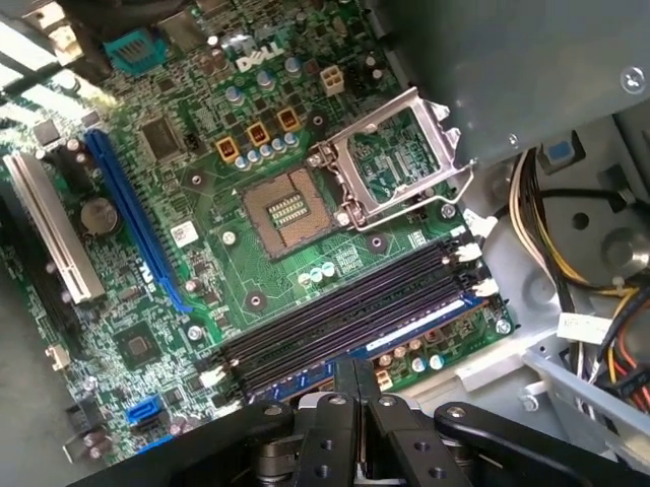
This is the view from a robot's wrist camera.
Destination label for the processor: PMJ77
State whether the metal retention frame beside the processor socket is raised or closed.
Raised open
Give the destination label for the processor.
The destination label for the processor is PMJ77.
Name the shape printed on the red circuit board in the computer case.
The circuit board is green, not red, and it has a Dell logo printed on it.
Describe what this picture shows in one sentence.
A black robotic gripper is positioned over a green Dell computer motherboard inside a metal case, with bundles of cables on the right.
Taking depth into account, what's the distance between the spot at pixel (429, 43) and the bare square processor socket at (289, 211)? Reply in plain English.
About 4.2 inches apart.
